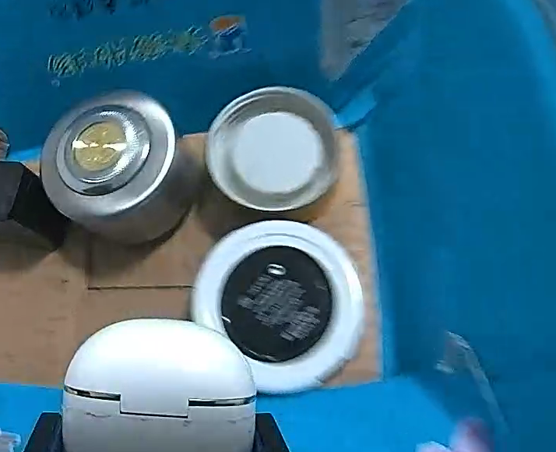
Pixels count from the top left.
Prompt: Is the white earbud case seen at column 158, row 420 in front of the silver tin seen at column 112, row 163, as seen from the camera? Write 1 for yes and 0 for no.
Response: 1

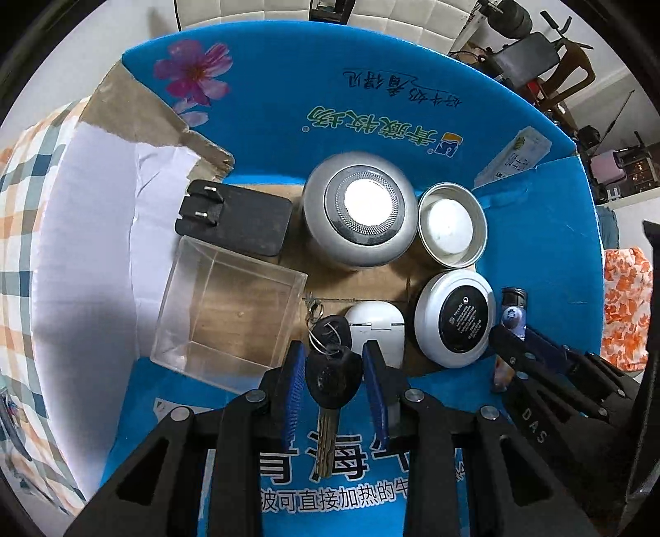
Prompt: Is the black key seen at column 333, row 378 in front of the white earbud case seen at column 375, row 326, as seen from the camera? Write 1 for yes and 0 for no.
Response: 1

